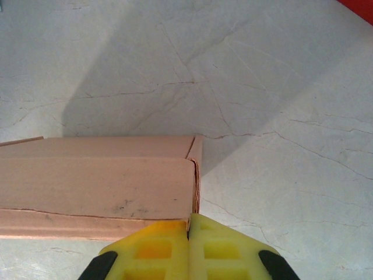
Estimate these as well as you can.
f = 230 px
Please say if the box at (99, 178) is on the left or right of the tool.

left

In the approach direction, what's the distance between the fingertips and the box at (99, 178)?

22 mm

